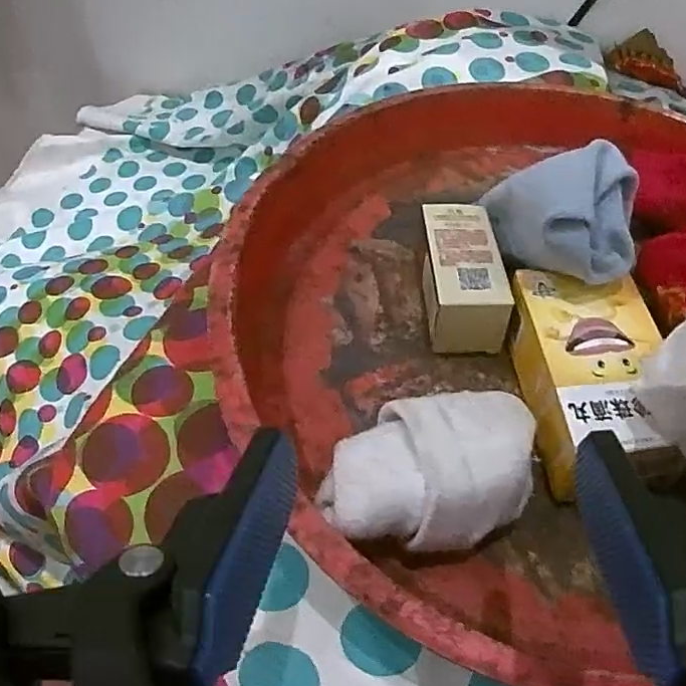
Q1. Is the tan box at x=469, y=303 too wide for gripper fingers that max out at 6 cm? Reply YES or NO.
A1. NO

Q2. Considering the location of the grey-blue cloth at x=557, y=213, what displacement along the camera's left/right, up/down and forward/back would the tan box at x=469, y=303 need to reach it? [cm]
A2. 3.1 cm to the right / 3.2 cm up / 1.3 cm back

